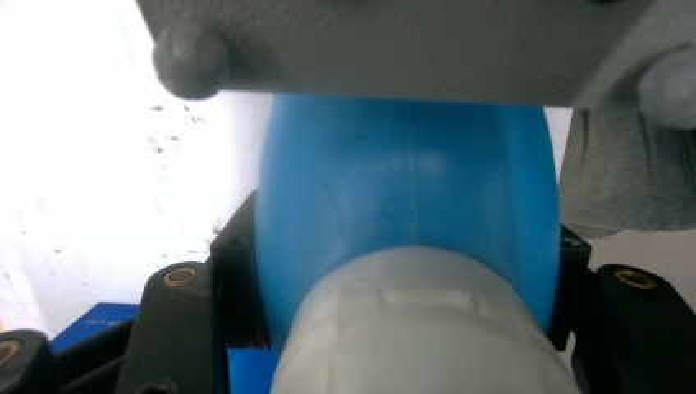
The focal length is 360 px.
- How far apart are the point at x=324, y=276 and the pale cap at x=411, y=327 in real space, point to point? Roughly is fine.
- 24 millimetres
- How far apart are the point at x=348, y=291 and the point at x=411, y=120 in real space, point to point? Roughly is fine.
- 36 millimetres
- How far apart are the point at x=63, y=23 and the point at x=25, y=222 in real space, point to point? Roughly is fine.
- 177 millimetres
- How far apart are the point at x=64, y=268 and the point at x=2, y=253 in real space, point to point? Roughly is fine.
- 58 millimetres
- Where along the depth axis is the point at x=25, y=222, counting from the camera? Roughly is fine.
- 307 millimetres
